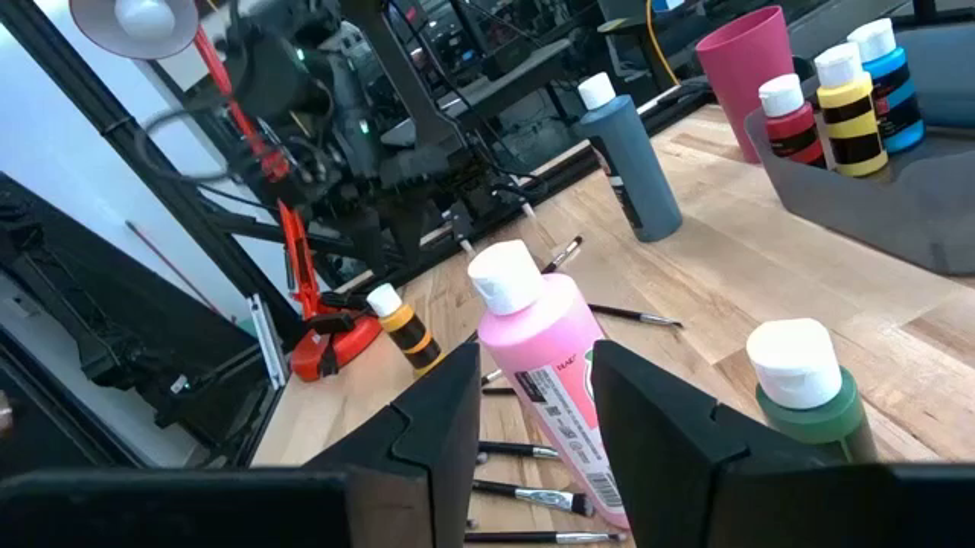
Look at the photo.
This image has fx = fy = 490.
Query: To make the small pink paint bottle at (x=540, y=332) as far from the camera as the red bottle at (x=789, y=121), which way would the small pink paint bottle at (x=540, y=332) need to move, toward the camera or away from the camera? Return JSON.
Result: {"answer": "away from the camera"}
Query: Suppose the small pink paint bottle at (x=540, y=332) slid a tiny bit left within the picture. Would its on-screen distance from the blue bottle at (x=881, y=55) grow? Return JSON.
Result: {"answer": "yes"}
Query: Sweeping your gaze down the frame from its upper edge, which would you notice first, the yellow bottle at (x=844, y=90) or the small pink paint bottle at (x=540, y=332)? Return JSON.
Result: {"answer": "the yellow bottle"}
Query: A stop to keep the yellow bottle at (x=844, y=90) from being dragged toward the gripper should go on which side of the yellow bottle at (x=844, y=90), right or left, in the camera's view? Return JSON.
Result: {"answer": "left"}
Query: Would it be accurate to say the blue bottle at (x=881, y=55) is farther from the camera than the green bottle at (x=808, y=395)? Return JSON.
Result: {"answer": "yes"}
